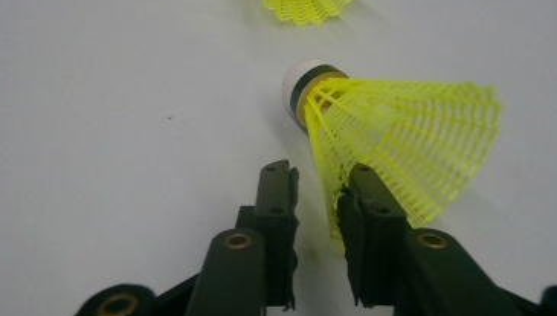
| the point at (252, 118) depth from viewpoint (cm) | 15.4 |
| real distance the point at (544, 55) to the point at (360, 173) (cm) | 18.8 |
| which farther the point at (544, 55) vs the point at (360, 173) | point at (544, 55) |
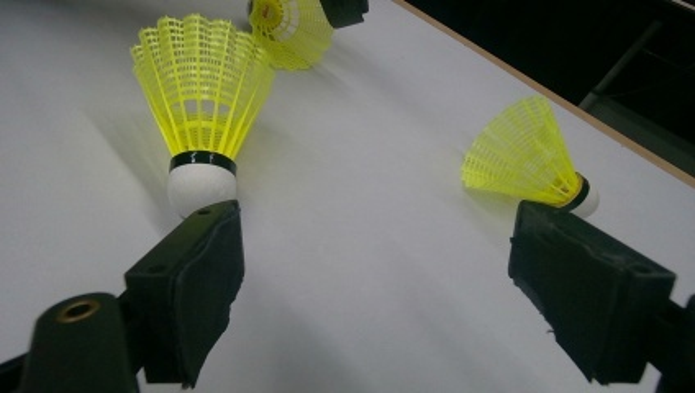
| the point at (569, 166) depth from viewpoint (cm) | 20.8 |
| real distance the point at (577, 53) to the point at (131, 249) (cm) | 168.3 |
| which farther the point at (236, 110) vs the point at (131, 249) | point at (236, 110) |
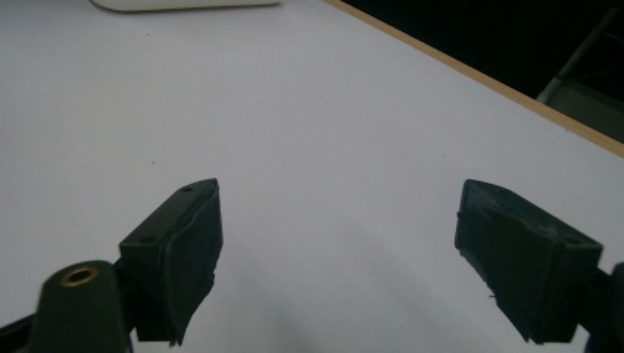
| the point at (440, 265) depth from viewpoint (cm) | 17.9 |
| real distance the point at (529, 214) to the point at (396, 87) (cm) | 27.7 |
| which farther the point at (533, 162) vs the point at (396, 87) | point at (396, 87) |
